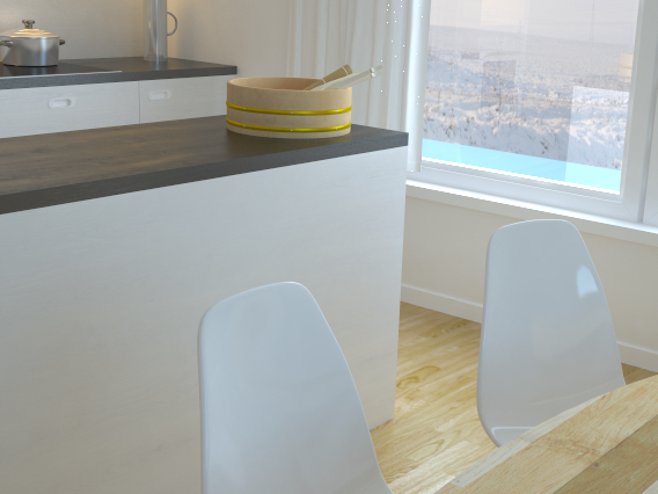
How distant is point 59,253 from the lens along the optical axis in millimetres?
2259

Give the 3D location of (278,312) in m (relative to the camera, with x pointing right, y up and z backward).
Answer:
(-0.09, -0.11, -1.77)

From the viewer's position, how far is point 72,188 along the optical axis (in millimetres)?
2250

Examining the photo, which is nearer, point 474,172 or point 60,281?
point 60,281

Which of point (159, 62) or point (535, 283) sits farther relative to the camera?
point (159, 62)

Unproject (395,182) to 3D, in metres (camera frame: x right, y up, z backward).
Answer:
(0.21, 0.20, -3.15)

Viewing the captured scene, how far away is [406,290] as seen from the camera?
15.0 feet

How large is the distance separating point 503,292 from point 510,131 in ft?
6.82

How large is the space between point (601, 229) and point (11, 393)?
2379 millimetres

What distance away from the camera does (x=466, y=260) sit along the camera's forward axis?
4339 mm

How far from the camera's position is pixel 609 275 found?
3.91m

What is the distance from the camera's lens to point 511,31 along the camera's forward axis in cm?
411

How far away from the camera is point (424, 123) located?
447 centimetres

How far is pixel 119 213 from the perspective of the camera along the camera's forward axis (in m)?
2.36

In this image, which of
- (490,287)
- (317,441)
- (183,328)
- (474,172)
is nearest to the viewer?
(317,441)

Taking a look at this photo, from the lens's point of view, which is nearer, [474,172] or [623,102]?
[623,102]

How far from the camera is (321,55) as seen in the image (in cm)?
453

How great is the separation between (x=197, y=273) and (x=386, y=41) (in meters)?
2.02

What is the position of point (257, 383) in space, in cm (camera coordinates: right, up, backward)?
(-12, -23, -174)

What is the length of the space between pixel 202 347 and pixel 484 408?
787 mm

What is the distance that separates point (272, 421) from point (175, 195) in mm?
875

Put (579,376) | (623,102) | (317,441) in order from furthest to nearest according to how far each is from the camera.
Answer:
1. (623,102)
2. (579,376)
3. (317,441)

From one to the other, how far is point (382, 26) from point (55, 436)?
8.24 feet
